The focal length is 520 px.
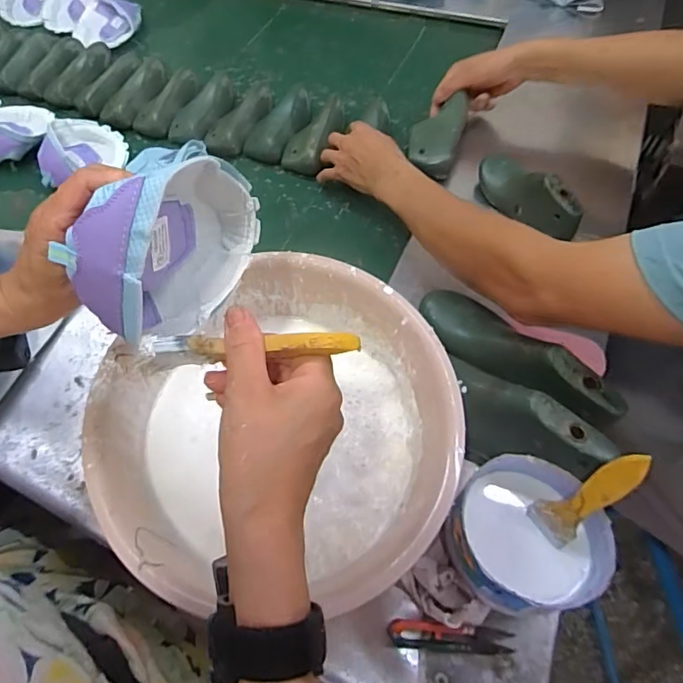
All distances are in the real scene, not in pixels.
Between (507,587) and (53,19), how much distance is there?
129.5 centimetres

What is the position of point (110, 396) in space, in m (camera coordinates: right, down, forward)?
(-0.209, 0.046, 0.450)

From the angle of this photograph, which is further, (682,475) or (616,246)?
(682,475)

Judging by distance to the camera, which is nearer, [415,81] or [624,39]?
[624,39]

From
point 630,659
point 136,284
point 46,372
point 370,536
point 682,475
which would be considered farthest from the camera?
point 630,659

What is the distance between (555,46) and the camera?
707mm

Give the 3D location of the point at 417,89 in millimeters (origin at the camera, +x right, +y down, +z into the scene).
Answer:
(132, -460, 909)

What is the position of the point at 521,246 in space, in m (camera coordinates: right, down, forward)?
(0.159, -0.091, 0.492)

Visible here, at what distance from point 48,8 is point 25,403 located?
960mm

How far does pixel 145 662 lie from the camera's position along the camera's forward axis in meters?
0.426

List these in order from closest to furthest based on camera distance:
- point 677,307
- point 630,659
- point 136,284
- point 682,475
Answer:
point 136,284 < point 677,307 < point 682,475 < point 630,659

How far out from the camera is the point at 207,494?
0.482 meters

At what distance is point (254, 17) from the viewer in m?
1.004

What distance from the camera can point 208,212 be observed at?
0.388 meters

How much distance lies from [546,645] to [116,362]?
1.405 ft

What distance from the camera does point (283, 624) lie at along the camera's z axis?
267mm

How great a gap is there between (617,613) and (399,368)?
3.218 ft

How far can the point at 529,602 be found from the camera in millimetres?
412

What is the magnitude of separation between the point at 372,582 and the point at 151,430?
25.5 cm

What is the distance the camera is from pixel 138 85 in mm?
836

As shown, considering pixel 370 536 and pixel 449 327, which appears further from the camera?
pixel 449 327

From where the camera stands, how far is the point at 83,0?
984 mm

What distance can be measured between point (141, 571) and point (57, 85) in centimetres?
87.6
